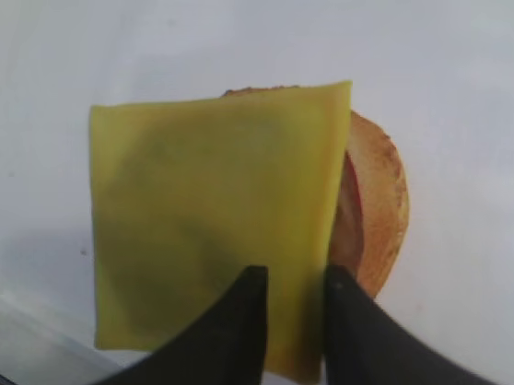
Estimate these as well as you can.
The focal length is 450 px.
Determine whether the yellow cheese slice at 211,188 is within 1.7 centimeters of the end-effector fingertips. no
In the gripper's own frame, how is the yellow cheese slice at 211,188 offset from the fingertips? 2.5 centimeters to the left / 2.5 centimeters up / 2.1 centimeters forward
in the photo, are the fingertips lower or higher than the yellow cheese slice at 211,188 lower
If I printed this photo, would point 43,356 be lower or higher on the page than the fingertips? lower
